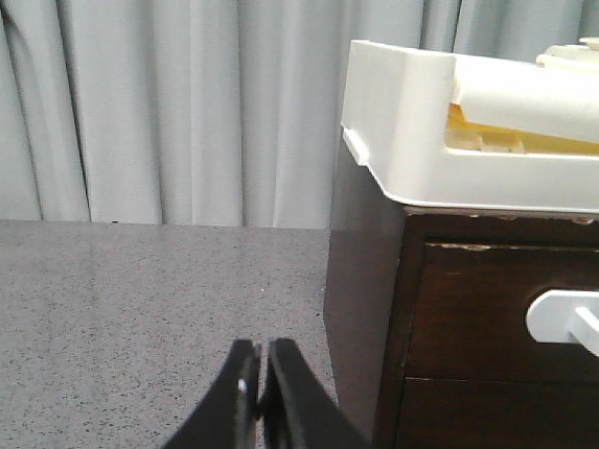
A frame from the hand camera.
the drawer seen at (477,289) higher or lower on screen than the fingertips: Higher.
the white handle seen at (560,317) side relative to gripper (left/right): Right.
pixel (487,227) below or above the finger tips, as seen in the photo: Above.
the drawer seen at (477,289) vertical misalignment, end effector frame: Down 5 centimeters.
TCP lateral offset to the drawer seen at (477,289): Right 11 centimeters.
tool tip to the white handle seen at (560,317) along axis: 13 centimeters.
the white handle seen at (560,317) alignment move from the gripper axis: Right 15 centimeters, then down 6 centimeters.
